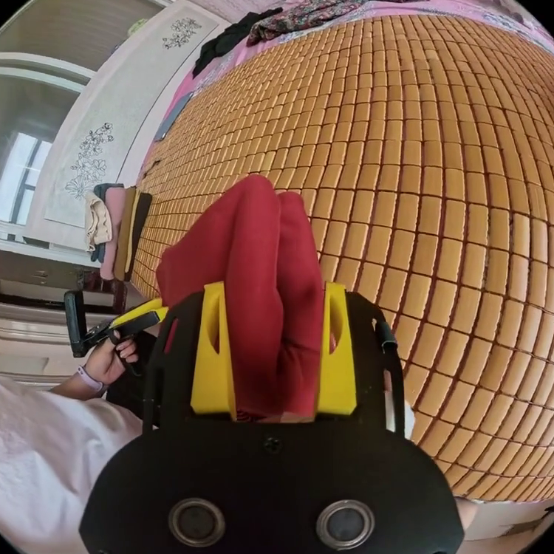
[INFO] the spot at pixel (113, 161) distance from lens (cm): 79.9
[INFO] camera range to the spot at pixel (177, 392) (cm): 5.9
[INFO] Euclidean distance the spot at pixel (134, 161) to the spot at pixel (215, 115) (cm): 74.5
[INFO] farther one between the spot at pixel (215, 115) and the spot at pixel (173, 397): spot at pixel (215, 115)
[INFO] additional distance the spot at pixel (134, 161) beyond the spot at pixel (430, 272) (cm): 71.2
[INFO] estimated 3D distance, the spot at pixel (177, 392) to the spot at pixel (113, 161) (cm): 131.0
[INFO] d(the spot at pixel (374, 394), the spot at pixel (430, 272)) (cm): 16.4
